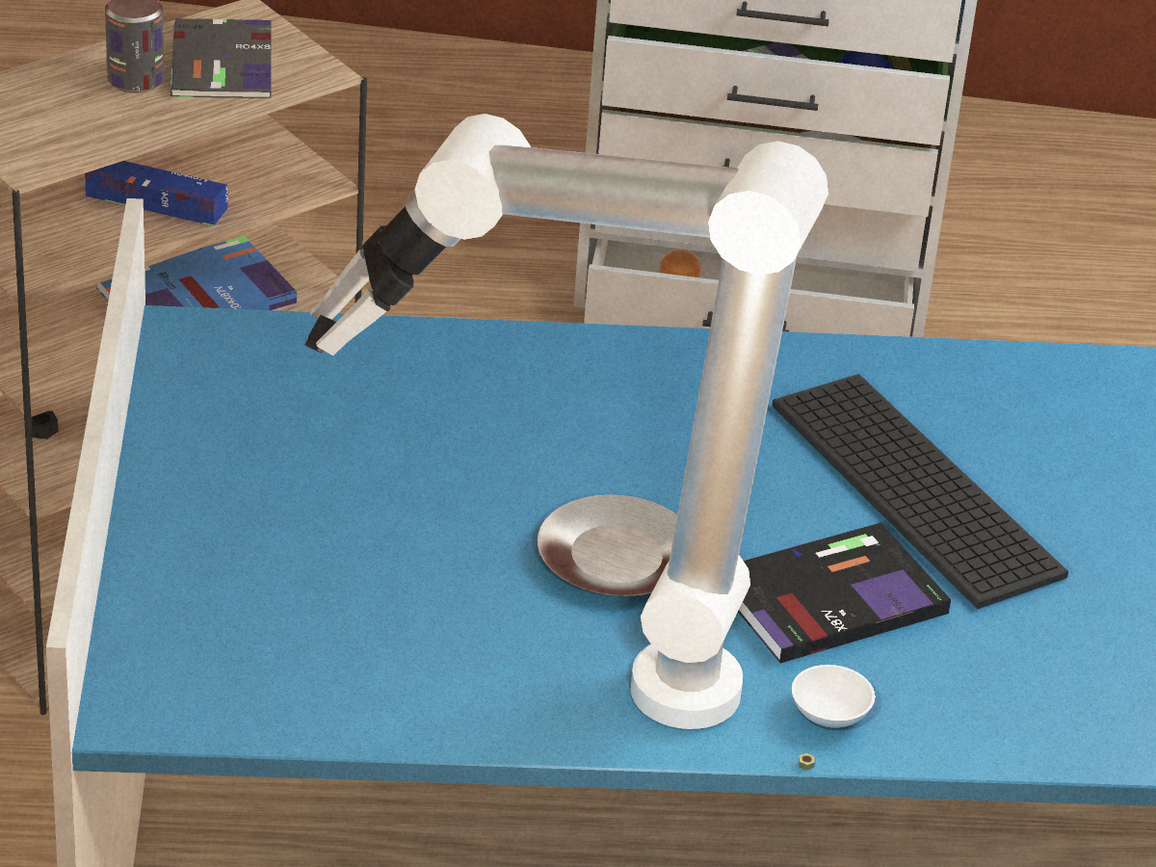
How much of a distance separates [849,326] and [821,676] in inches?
67.78

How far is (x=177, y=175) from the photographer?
407.7 cm

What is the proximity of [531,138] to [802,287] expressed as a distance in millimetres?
667

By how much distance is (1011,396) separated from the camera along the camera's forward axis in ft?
12.68

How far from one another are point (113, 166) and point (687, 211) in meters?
1.32

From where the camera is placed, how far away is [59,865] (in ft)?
10.90

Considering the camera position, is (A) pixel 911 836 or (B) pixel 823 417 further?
(A) pixel 911 836

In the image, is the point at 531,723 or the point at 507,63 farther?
the point at 507,63

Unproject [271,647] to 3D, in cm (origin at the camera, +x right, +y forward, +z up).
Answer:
(-33.9, 339.0, -23.7)

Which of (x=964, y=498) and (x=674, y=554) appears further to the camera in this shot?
(x=964, y=498)

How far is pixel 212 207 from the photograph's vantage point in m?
4.04

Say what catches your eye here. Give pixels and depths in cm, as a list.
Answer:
- keyboard [920,491]: 366.6 cm
- bowl [832,696]: 337.9 cm

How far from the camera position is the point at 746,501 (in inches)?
125.29

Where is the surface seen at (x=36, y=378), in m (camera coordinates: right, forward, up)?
(-0.715, 4.048, 0.073)

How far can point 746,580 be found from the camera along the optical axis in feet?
10.84

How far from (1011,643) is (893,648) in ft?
0.45

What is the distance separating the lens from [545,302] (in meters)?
5.19

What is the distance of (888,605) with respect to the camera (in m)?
3.48
